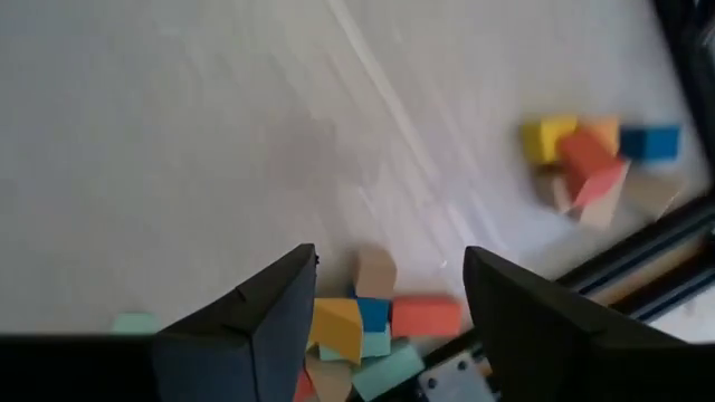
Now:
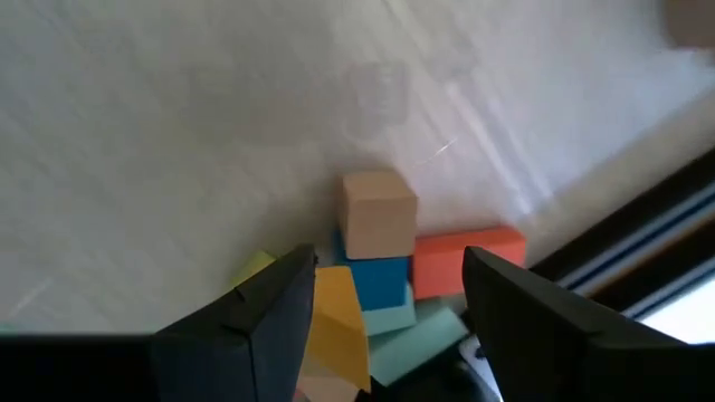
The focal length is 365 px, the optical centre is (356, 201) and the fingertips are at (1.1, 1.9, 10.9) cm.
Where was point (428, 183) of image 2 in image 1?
[406, 263]
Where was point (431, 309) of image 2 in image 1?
[400, 346]
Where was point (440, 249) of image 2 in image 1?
[410, 303]
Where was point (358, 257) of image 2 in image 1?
[362, 296]
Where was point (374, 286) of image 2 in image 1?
[368, 318]
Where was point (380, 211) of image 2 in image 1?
[377, 271]
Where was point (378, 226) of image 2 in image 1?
[374, 279]
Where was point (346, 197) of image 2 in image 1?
[359, 260]
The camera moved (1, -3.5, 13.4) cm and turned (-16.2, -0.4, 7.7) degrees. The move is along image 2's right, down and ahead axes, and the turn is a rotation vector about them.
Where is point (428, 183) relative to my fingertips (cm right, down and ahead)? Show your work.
Same point in image 1: (406, 263)
Lens distortion: small
With the camera's turn undone = (406, 263) rotated by (16.2, 0.4, -7.7) degrees = (409, 152)
Shift in y = 152 − 183 = -31 px
Pixels from centre = 152 − 201 = -49 px
Depth = (focal length × move down − pixels from centre × move ahead) / shift = (365 × (-3.5) − (-49) × 13.4) / (-31) = (-1277.5 − (-656.6)) / (-31) = -620.9 / (-31) = 20.0 cm
Right of the camera = (x − centre x) × depth / focal length = (428 − 356) × 20.0 / 365 = 3.9 cm
Down from the camera = (y − centre y) × depth / focal length = (183 − 201) × 20.0 / 365 = -1.0 cm
From the fingertips = (right, down, depth) − fingertips = (3.9, -1.0, 20.0) − (1.1, 1.9, 10.9) = (2.8, -2.9, 9.1) cm
Between the fingers? no
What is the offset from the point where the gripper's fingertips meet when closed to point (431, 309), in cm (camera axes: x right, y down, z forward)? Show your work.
Same point in image 1: (400, 346)
Lens distortion: small
With the camera's turn undone = (400, 346) rotated by (16.2, 0.4, -7.7) degrees = (411, 230)
Shift in y = 230 − 309 = -79 px
Pixels from centre = 230 − 201 = 29 px
Depth = (focal length × move down − pixels from centre × move ahead) / shift = (365 × (-3.5) − 29 × 13.4) / (-79) = (-1277.5 − 388.6) / (-79) = -1666.1 / (-79) = 21.1 cm
Right of the camera = (x − centre x) × depth / focal length = (431 − 356) × 21.1 / 365 = 4.3 cm
Down from the camera = (y − centre y) × depth / focal length = (309 − 201) × 21.1 / 365 = 6.2 cm
From the fingertips = (right, down, depth) − fingertips = (4.3, 6.2, 21.1) − (1.1, 1.9, 10.9) = (3.2, 4.3, 10.2) cm
Between the fingers? no
